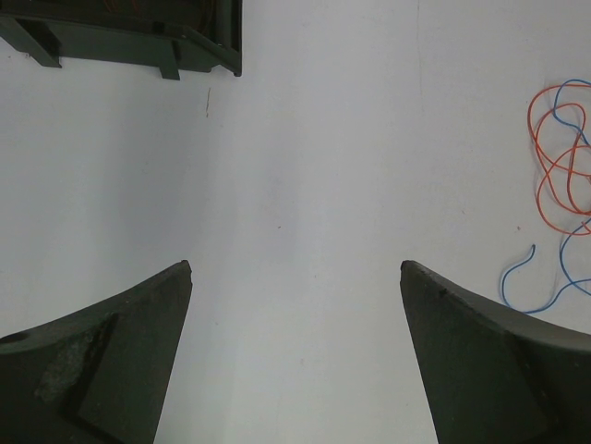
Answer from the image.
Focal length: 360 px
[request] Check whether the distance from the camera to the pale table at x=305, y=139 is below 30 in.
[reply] Yes.
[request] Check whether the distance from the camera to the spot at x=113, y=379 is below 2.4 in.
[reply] No.
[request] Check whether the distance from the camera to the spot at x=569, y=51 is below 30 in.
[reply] Yes.
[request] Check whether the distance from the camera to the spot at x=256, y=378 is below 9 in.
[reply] No.
